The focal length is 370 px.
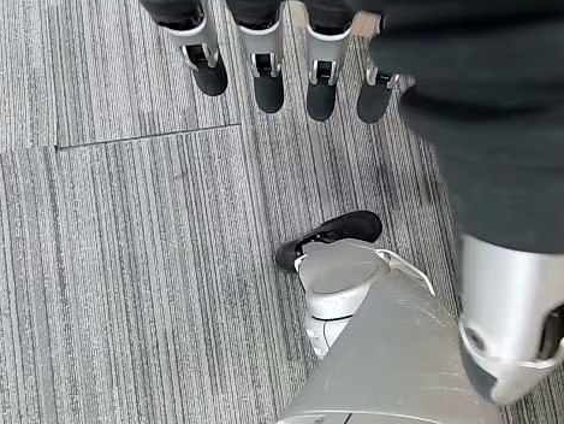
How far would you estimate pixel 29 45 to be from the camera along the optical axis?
0.642m

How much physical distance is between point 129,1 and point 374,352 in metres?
0.704

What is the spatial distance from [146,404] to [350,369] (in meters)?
0.535

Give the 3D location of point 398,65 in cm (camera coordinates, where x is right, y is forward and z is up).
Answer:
(2.1, 6.7, 2.7)

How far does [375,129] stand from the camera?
25.04 inches

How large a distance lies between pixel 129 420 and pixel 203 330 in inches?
6.73

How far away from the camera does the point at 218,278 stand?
0.612 meters

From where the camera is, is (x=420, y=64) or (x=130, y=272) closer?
(x=420, y=64)

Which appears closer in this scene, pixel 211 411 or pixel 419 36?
pixel 419 36

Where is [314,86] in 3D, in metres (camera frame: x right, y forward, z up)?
(0.015, 0.174, 0.059)

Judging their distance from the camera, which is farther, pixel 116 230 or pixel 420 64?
pixel 116 230

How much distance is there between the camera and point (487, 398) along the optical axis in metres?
0.094

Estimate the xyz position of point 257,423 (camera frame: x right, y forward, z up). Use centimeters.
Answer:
(-3.7, 59.4, -32.9)

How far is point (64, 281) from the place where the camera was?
1.981 ft

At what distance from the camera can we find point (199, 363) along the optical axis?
0.600 m

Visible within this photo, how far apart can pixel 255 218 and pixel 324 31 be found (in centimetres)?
49.5

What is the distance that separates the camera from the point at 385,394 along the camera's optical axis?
0.144m

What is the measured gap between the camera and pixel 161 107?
633mm

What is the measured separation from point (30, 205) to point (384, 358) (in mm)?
634

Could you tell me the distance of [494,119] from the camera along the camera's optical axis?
0.200ft

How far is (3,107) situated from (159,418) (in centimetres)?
56.0
